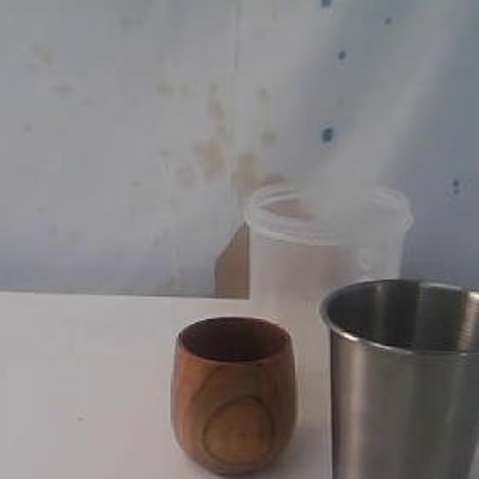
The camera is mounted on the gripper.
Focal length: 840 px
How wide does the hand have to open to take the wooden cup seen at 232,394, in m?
~0.07 m
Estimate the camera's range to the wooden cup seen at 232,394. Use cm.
~46 cm
